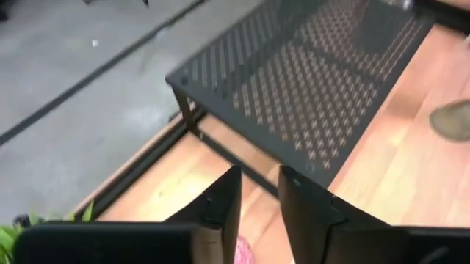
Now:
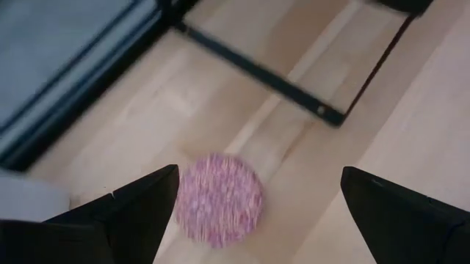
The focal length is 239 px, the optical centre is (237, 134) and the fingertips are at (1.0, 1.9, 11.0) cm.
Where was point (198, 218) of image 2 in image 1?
out of view
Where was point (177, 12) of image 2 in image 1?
[194, 122]
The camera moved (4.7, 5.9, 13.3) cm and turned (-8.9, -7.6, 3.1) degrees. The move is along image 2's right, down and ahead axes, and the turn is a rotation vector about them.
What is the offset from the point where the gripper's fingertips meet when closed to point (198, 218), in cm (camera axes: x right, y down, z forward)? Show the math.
In image 1: out of view, so can't triangulate
Estimated depth ≈ 15.6 cm
Right of the camera = (x - centre x) · depth / focal length = (198 - 237) · 15.6 / 239 = -2.5 cm
Down from the camera = (y - centre y) · depth / focal length = (218 - 134) · 15.6 / 239 = 5.5 cm
Offset = (right, down, depth) - fingertips = (-2.5, 5.5, 15.6) - (1.0, 1.9, 11.0) = (-3.5, 3.6, 4.6) cm
Would the fingertips close on that exact spot? no
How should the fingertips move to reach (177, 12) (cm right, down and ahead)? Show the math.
In image 1: (194, 122)
Lens distortion: small
Corrected for the turn = (194, 122) rotated by (8.9, 7.6, -3.1) degrees = (224, 86)
Disparity in y = 86 - 12 = 74 px
Pixels from centre = 86 - 134 = -48 px
Depth = (focal length · move down - pixels from centre · move ahead) / disparity = (239 · 5.9 - (-48) · 13.3) / 74 = (1410.1 - (-638.4)) / 74 = 2048.5 / 74 = 27.7 cm
Right of the camera ≈ -7.0 cm
Down from the camera ≈ -14.4 cm
Offset = (right, down, depth) - fingertips = (-7.0, -14.4, 27.7) - (1.0, 1.9, 11.0) = (-8.0, -16.3, 16.7) cm
Would the fingertips close on that exact spot? no
